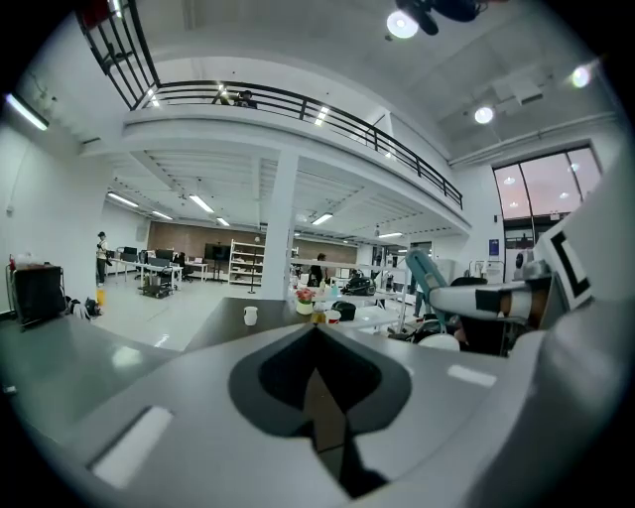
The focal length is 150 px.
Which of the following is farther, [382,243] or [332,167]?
[382,243]

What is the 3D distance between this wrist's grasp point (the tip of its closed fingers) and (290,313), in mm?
1010

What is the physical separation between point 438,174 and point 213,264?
813.7 cm

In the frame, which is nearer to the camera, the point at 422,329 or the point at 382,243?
the point at 422,329

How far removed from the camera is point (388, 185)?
6.272ft

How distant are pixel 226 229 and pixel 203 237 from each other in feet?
3.305

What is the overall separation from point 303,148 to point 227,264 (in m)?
5.757

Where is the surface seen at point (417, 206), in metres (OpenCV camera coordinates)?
(1.850, -0.851, 2.327)

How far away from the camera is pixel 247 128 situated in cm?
126.7

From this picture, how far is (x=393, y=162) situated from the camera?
185.1cm

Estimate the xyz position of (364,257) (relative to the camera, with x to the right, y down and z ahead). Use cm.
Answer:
(213.3, 14.6, 617.3)

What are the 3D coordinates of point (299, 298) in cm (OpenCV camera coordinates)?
(-10.6, 30.9, 102.3)

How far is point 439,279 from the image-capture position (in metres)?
0.144

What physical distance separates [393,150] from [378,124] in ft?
5.003

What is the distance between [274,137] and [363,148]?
1.119m

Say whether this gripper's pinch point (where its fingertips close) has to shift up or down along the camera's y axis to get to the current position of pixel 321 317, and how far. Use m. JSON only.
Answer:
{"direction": "down", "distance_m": 0.262}

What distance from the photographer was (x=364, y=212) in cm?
378.1

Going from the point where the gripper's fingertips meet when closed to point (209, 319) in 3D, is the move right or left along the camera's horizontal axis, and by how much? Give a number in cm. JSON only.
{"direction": "left", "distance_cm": 59.7}

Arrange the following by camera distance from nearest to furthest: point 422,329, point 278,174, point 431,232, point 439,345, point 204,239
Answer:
point 439,345 < point 422,329 < point 278,174 < point 431,232 < point 204,239

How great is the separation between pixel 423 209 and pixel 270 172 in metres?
2.820

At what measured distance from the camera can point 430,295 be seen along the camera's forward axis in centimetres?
14.0

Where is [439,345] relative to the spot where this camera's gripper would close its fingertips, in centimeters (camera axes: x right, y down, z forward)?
(60.3, 39.7, 43.1)

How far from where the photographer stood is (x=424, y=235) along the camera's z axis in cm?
471.9

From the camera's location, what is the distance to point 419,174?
2.528 meters

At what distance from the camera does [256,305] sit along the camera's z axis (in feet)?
3.578

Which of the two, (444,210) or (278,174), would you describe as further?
(444,210)

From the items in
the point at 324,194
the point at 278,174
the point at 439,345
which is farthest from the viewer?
the point at 324,194
